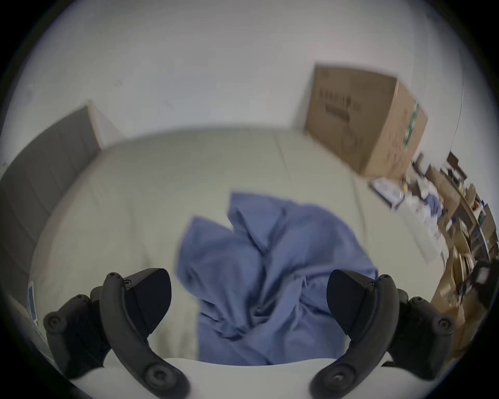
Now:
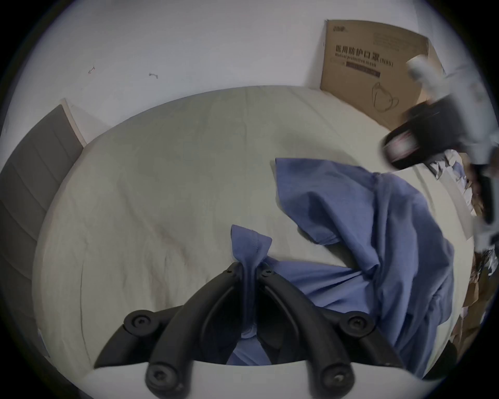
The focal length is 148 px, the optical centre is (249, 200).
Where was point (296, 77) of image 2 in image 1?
[283, 118]
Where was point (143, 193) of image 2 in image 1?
[156, 195]
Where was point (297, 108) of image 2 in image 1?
[267, 151]
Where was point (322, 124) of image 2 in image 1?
[278, 165]
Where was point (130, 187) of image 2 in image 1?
[148, 190]
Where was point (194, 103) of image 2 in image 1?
[197, 136]
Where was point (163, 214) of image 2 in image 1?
[167, 207]
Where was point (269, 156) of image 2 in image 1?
[229, 188]
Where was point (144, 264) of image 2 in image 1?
[152, 228]
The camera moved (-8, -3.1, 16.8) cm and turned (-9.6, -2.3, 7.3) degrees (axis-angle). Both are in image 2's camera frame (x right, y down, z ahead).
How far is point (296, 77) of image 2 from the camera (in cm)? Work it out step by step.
Same point in image 1: (283, 118)
Lens distortion: too large to triangulate
Depth ≈ 61.9 cm
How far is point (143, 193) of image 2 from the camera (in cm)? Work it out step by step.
Same point in image 1: (156, 195)
Lens distortion: too large to triangulate
Depth ≈ 19.0 cm
